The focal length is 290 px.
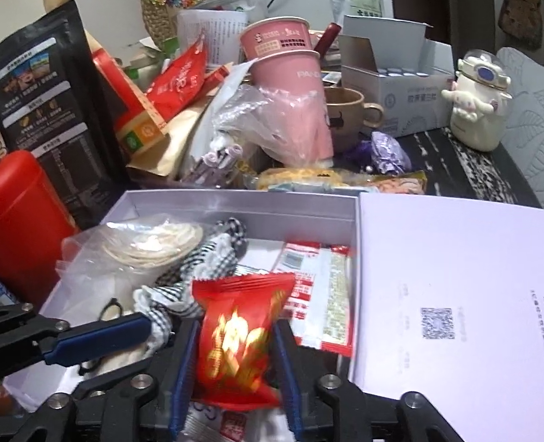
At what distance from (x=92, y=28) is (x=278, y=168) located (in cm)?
51.6

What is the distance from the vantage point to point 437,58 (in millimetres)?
396

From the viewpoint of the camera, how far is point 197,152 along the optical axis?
285 millimetres

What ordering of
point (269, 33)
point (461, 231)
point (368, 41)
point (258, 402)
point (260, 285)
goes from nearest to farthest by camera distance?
point (258, 402)
point (260, 285)
point (461, 231)
point (269, 33)
point (368, 41)

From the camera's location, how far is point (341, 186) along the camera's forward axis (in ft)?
0.765

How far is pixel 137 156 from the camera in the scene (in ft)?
0.892

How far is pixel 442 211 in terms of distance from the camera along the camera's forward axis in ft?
0.608

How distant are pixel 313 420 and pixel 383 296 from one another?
0.096m

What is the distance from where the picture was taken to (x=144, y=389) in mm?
65

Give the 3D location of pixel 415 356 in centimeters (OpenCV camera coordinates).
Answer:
(7.2, 6.3, 11.5)

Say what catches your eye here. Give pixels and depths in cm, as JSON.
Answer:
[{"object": "red snack packet", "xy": [236, 343], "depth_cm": 10.4}, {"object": "carton", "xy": [403, 79], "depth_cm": 35.1}, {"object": "brown mug", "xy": [348, 116], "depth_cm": 34.0}, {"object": "open white box", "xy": [241, 206], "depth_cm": 24.6}, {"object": "red canister", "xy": [10, 223], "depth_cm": 15.4}, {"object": "black pouch", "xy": [47, 89], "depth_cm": 19.2}]

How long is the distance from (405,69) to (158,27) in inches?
17.45

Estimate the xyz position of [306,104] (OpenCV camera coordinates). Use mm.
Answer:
(35, -111, 255)

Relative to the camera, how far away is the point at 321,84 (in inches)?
11.33

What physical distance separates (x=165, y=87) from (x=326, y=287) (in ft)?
1.160

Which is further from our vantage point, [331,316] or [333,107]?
[333,107]

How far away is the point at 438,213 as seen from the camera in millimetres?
184

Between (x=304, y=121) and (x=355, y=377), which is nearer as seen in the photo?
(x=355, y=377)
